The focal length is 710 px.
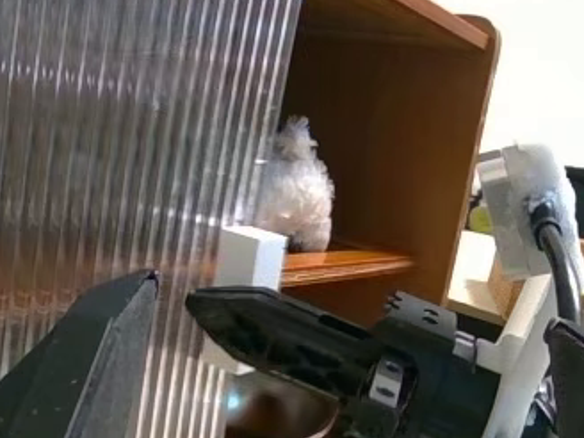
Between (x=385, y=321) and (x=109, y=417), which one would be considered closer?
(x=109, y=417)

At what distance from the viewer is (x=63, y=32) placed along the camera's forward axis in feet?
0.736

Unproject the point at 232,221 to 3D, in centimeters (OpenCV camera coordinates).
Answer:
(-2.5, 0.2, 29.9)

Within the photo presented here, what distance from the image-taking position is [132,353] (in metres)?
0.097

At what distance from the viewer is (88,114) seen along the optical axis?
9.35 inches

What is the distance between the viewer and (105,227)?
0.252 m

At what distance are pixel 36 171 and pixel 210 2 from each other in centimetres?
9.4

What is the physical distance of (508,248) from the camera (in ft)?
0.866

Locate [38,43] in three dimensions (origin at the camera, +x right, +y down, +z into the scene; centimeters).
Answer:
(-7.8, -5.4, 21.9)

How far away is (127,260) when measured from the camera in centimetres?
26.1

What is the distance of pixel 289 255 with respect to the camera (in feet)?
1.379

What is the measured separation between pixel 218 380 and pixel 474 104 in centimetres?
26.7

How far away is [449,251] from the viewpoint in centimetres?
47.9

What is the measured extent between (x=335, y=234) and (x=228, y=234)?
230mm

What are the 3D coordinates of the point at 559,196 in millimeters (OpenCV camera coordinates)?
(97, -8, 251)

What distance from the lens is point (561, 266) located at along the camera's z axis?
0.239 m

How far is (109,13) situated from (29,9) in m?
0.029

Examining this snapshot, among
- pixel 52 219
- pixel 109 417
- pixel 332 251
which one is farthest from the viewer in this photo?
pixel 332 251

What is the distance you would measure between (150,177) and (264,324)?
70mm

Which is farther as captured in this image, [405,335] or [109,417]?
[405,335]

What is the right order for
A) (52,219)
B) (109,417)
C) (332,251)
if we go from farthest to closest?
(332,251) → (52,219) → (109,417)

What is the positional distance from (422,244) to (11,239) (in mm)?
320
